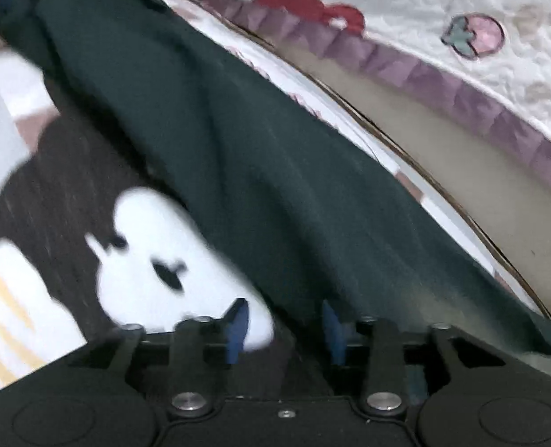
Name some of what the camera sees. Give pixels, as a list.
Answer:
- dark cloth (244,137)

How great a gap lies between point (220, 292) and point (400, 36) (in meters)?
0.369

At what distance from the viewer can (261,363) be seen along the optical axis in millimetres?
161

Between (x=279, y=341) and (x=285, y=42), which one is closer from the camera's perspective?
(x=279, y=341)

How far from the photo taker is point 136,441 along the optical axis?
0.042 metres

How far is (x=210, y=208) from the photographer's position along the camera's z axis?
0.195 m

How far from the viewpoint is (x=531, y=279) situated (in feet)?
1.231

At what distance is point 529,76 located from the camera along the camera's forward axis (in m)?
0.270

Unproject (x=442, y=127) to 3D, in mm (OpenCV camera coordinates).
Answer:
(211, -124, 367)

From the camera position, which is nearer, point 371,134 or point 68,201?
point 68,201

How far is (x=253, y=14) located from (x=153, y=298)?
0.451 m

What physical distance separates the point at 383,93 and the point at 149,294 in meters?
0.375

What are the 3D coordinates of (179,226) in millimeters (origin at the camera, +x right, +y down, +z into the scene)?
(-58, 2, 194)

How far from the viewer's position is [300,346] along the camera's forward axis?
176 mm

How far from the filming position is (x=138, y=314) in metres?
0.150

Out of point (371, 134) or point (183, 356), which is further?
point (371, 134)

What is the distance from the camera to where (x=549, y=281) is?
1.169 ft
